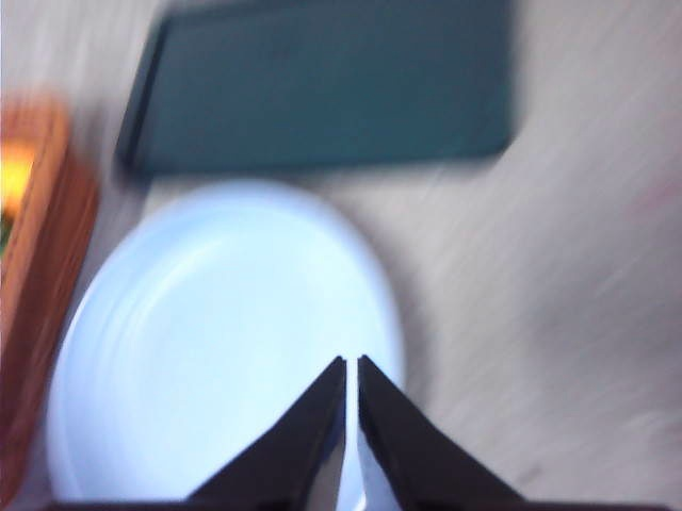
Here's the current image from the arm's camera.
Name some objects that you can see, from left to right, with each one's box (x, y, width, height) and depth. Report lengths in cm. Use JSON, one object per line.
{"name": "brown wooden box", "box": [0, 96, 98, 411], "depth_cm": 28.7}
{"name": "light blue plate", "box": [47, 181, 356, 330], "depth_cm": 28.1}
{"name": "dark green tray", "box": [117, 0, 395, 178], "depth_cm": 31.0}

